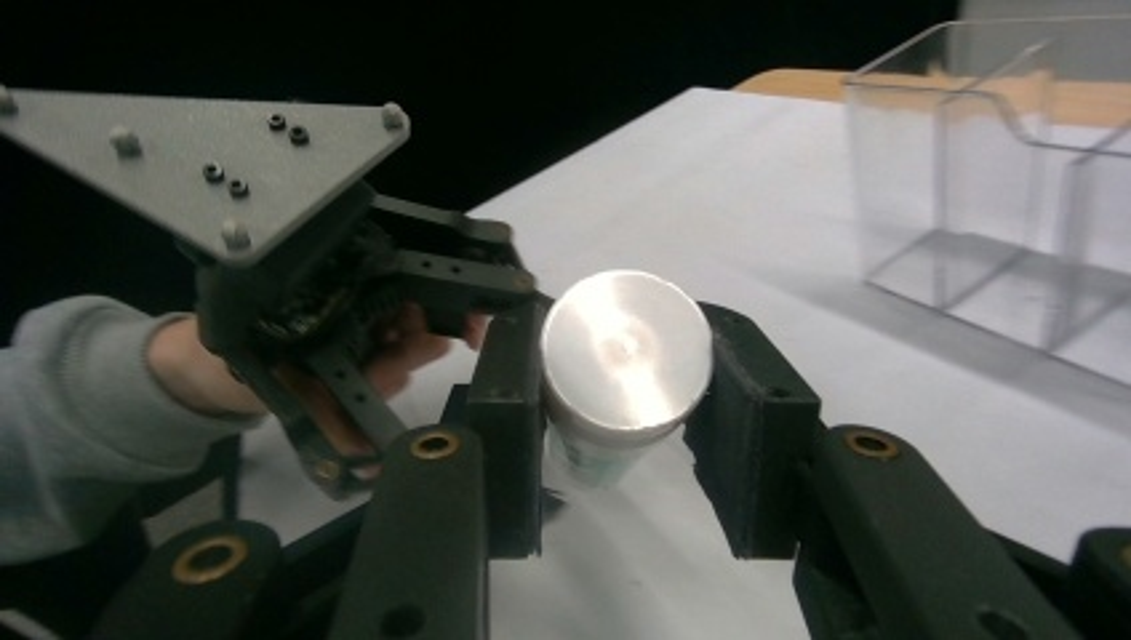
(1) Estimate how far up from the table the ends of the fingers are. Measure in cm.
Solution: 12.2
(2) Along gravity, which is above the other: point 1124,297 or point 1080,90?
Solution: point 1080,90
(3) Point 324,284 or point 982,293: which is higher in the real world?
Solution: point 324,284
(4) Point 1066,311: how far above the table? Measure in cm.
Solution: 2.1
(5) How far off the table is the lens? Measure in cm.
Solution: 19.1
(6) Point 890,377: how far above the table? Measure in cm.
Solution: 0.0
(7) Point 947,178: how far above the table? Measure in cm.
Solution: 6.8
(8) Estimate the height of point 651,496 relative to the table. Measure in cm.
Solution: 0.0
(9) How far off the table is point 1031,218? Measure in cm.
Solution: 6.0
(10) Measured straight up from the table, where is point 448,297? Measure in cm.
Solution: 10.1
